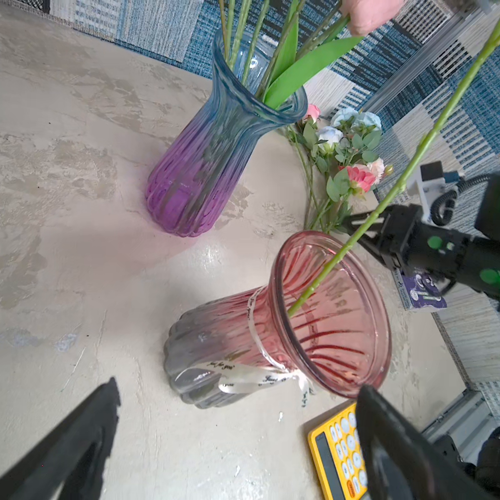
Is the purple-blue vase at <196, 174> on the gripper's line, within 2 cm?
No.
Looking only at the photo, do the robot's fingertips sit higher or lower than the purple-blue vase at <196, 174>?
Lower.
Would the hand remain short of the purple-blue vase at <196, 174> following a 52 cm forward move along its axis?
No.
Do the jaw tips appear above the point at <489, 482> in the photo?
Yes.
